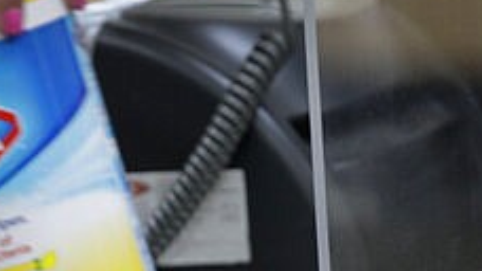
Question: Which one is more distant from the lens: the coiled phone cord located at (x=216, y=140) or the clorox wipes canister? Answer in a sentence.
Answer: In this photo, of the coiled phone cord located at (x=216, y=140) and the clorox wipes canister, the more distant one is the coiled phone cord.

